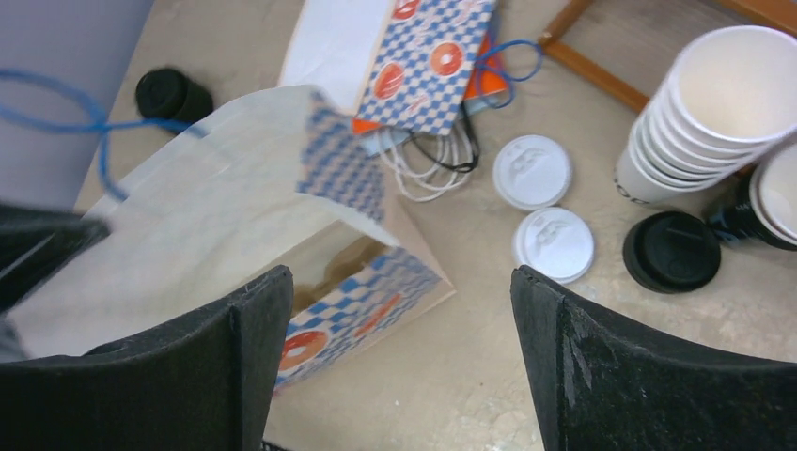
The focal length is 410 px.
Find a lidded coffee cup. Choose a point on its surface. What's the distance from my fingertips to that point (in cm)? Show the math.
Where the fingertips would meet: pixel (401, 274), depth ≈ 15.0 cm
Lidded coffee cup: pixel (169, 96), depth ≈ 55.8 cm
Ahead = object depth - fingertip depth = 55.8 - 15.0 = 40.8 cm
Right of the fingertips ≈ -32.5 cm
Down from the fingertips ≈ -20.3 cm
Straight-line distance = √(ahead² + right² + down²) = √(40.8² + (-32.5)² + (-20.3)²) = 56.0 cm
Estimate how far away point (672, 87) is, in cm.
28.9
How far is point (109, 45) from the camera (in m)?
0.67
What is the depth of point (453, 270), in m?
0.50
